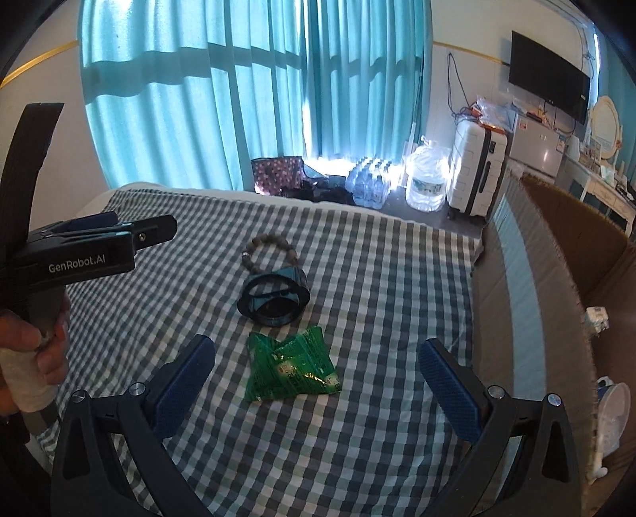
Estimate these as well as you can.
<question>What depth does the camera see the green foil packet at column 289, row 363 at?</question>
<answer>approx. 20 centimeters</answer>
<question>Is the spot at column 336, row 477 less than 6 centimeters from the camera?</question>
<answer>nope</answer>
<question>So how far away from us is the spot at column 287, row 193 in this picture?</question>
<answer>approx. 133 centimeters</answer>
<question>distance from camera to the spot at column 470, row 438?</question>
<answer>approx. 5 centimeters</answer>
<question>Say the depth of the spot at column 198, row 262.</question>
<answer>approx. 31 centimeters</answer>
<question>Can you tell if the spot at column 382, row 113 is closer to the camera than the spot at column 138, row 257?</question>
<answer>nope</answer>
